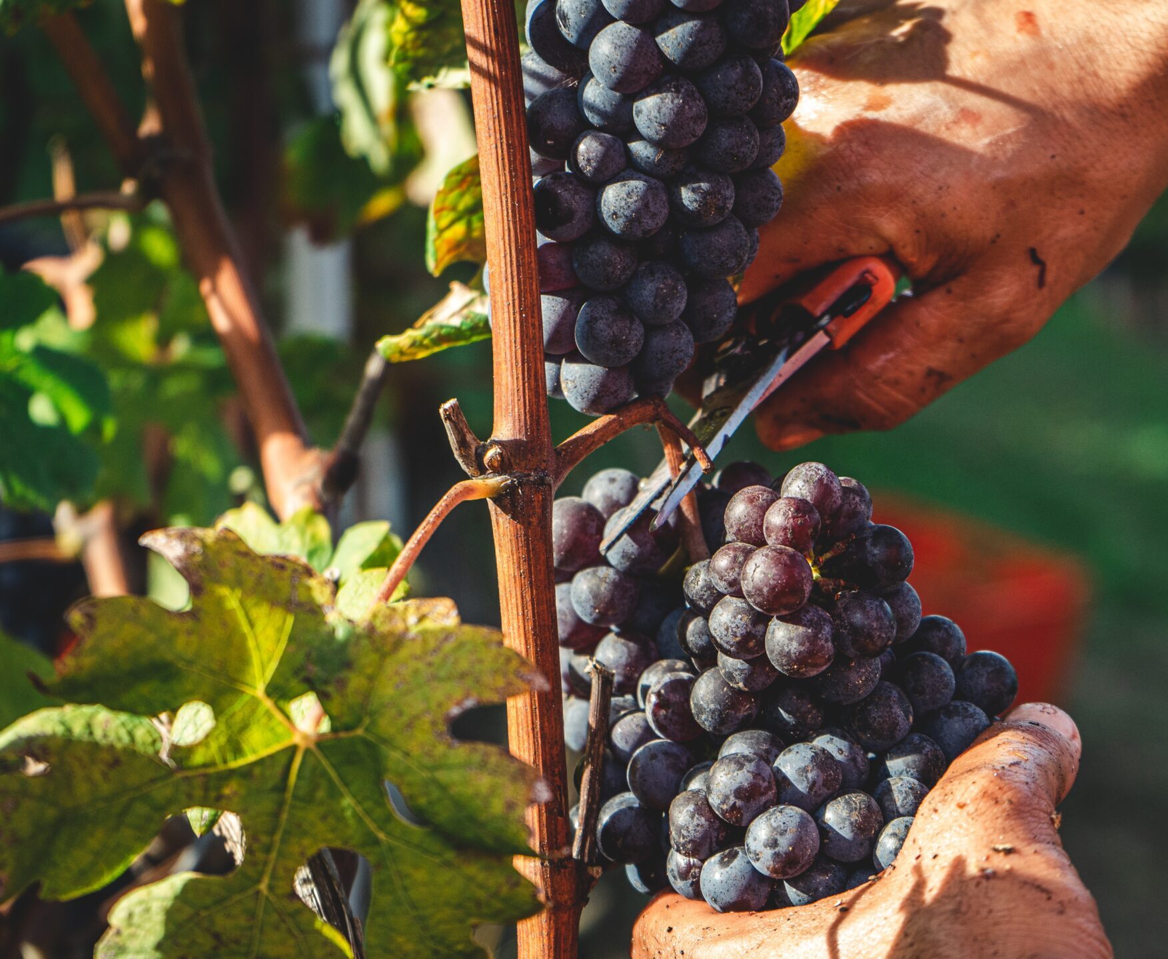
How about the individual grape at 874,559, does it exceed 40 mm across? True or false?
False
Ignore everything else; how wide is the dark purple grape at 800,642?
16 mm
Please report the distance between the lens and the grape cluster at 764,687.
338 mm
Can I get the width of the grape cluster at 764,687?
95 mm
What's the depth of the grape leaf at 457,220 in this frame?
377 mm
